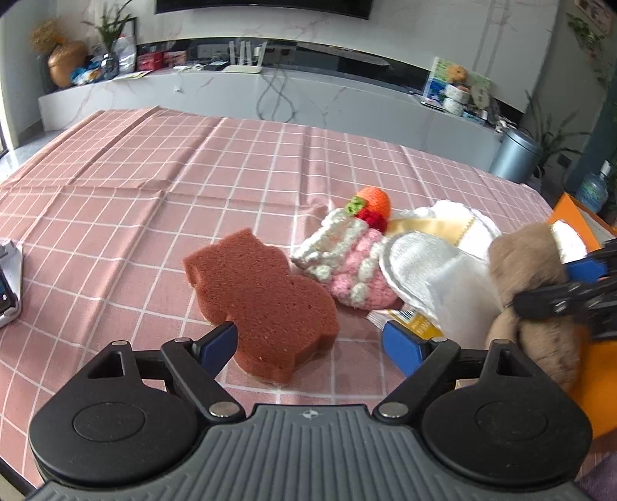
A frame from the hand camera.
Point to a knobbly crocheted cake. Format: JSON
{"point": [347, 266]}
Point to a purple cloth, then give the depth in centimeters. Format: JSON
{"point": null, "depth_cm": null}
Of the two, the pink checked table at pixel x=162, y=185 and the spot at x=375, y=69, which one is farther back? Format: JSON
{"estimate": "spot at x=375, y=69"}
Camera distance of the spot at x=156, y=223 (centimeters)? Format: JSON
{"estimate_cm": 27.6}
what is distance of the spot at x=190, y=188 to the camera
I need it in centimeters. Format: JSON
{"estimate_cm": 32.5}
